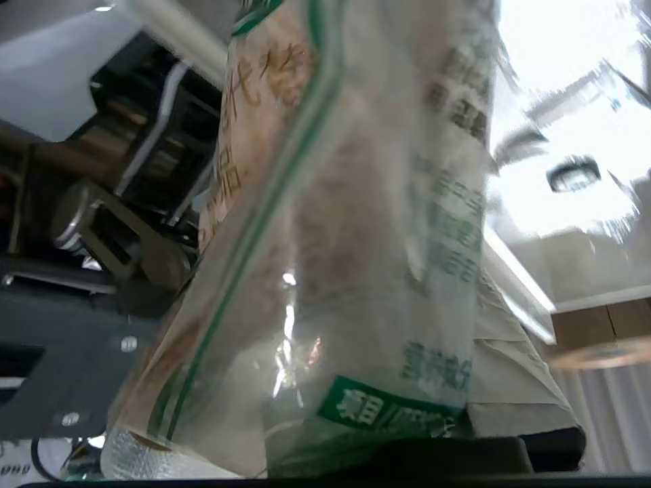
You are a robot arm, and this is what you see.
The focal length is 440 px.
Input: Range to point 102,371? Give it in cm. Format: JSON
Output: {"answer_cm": 36.3}
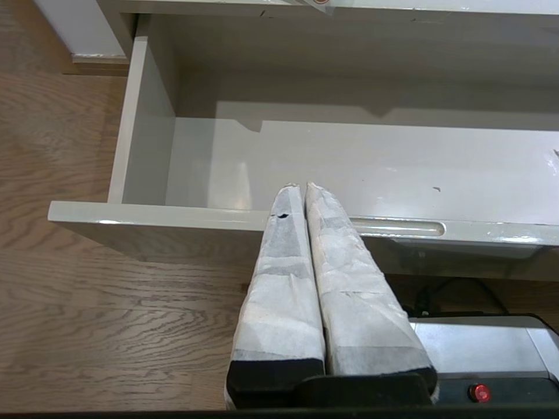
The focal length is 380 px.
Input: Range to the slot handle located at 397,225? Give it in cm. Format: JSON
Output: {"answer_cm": 32.9}
